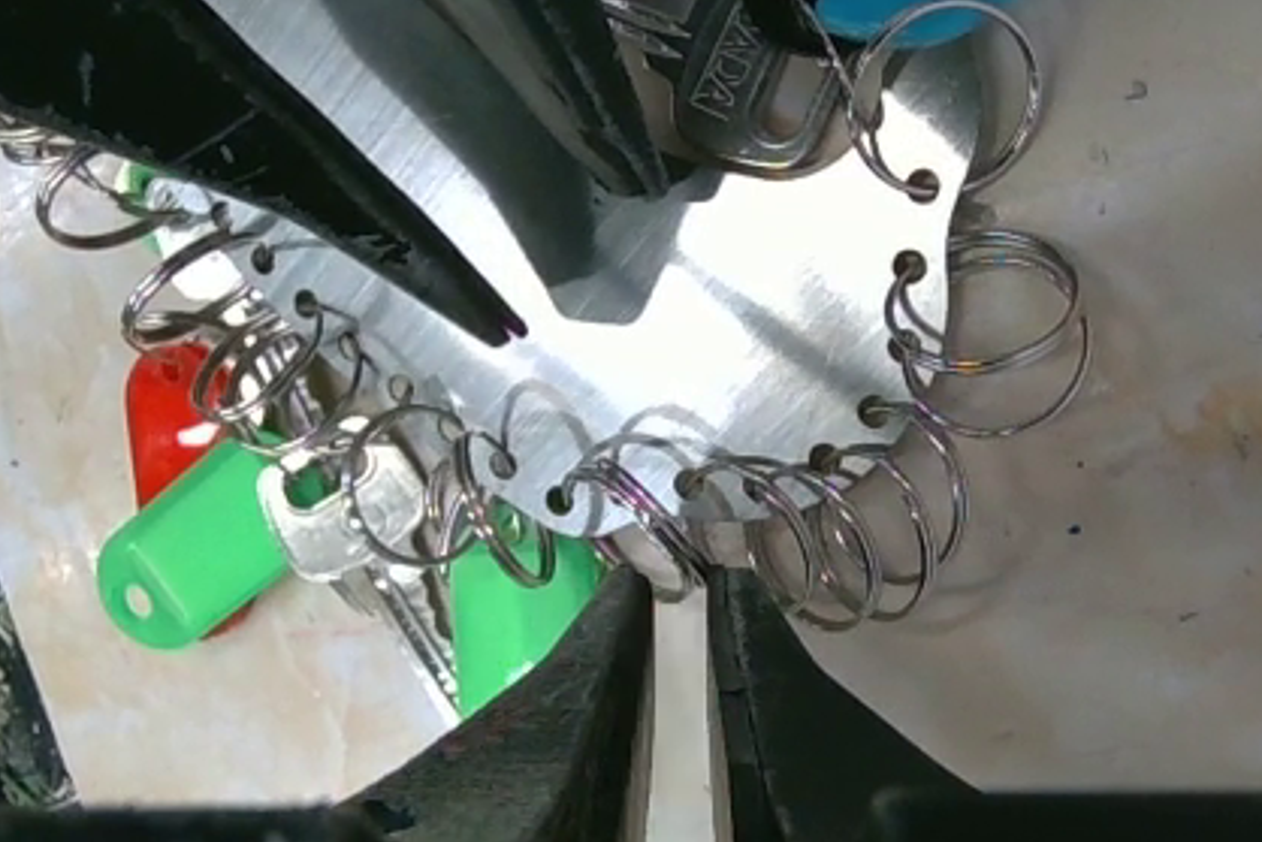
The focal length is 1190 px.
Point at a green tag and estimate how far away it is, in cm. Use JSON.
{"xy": [194, 553], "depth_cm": 18.5}
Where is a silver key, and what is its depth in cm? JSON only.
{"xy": [698, 40], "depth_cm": 15.1}
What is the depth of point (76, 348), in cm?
20.0
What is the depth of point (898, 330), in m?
0.147
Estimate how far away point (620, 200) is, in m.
0.156
